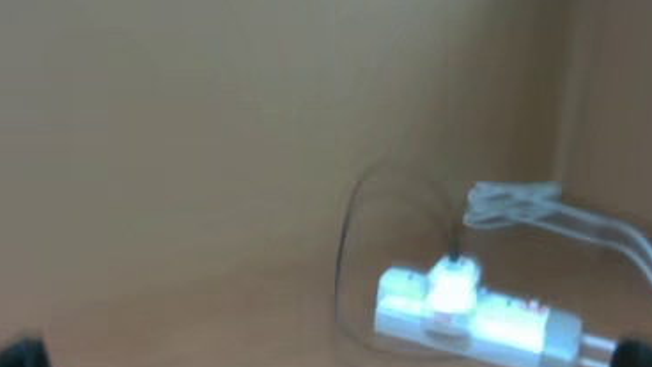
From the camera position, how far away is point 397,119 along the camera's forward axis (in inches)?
33.80

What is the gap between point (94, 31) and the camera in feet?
1.925

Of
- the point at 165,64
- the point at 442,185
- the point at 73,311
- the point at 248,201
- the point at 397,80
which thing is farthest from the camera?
the point at 442,185

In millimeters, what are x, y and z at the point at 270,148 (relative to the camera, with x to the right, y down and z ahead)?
(-72, -46, 746)

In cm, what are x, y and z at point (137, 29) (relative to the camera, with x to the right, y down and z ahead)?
(-20.1, -16.5, 61.0)

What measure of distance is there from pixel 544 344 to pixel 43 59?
1.850 ft

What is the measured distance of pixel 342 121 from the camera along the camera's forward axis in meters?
0.802

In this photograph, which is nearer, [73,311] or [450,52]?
[73,311]

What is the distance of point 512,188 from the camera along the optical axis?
1052mm

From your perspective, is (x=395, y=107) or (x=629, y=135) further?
(x=629, y=135)

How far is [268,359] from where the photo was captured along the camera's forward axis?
20.77 inches

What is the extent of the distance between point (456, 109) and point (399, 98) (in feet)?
0.419

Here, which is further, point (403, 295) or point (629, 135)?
point (629, 135)

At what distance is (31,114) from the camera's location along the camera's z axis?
577mm

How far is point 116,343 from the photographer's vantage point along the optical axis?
538mm

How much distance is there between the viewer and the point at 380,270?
723mm

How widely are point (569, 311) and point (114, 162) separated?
0.534 meters

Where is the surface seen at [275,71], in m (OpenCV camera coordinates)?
(-0.063, -0.140, 0.720)

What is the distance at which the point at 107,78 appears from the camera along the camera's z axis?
1.992ft

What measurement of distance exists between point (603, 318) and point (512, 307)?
0.410ft

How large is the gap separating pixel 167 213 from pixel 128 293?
10.5cm

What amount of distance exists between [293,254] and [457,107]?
1.237 ft

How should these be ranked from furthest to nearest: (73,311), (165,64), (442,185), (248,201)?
(442,185) → (248,201) → (165,64) → (73,311)
